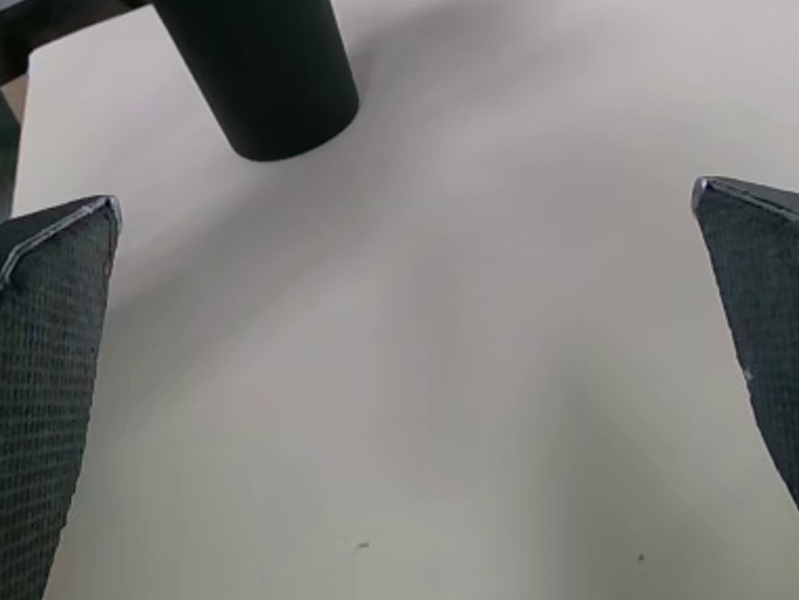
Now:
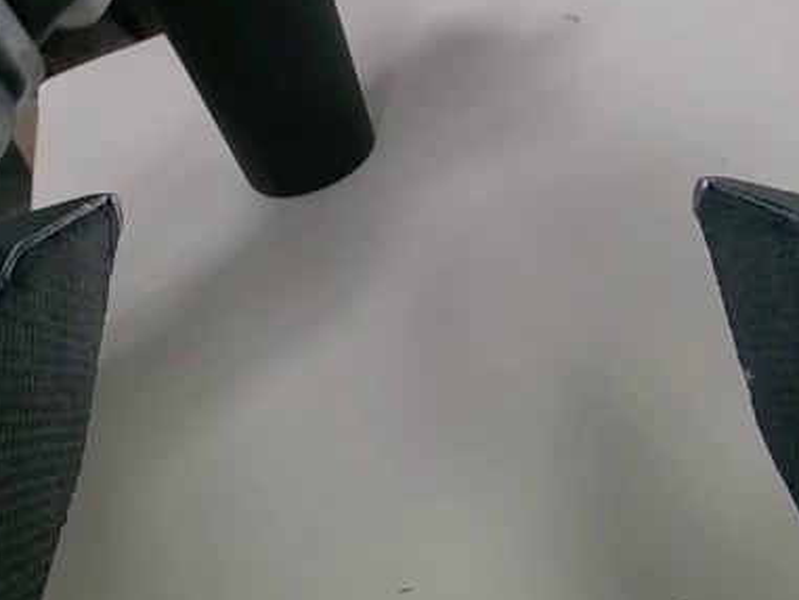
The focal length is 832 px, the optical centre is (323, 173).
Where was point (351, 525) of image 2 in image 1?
[316, 485]
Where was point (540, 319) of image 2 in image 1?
[516, 283]
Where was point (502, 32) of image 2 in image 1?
[493, 0]
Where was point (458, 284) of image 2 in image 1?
[436, 248]
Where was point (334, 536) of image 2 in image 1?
[299, 496]
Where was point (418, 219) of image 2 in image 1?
[400, 184]
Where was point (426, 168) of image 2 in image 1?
[411, 135]
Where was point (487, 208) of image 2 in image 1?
[469, 174]
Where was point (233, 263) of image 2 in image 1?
[214, 228]
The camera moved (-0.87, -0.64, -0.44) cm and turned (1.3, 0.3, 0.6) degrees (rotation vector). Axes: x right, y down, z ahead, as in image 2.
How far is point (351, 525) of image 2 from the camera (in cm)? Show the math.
In image 1: (316, 485)
Lens distortion: small
Without the rotation = (316, 485) rotated by (-1.3, -0.3, -0.6) degrees = (315, 507)
Shift in x = 315 - 351 = -36 px
Pixels from centre = 315 - 323 = -8 px
Depth = (focal length * move right - pixels from centre * move ahead) / shift = (832 * (-0.87) - (-8) * (-0.44)) / (-36) = (-723.84 - 3.52) / (-36) = -727.36 / (-36) = 20.2 cm
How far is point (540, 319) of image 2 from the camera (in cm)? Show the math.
In image 1: (516, 283)
Lens distortion: small
Without the rotation = (516, 283) rotated by (-1.3, -0.3, -0.6) degrees = (513, 300)
Shift in x = 513 - 540 = -27 px
Pixels from centre = 513 - 323 = 190 px
Depth = (focal length * move right - pixels from centre * move ahead) / shift = (832 * (-0.87) - 190 * (-0.44)) / (-27) = (-723.84 - (-83.6)) / (-27) = -640.24 / (-27) = 23.7 cm
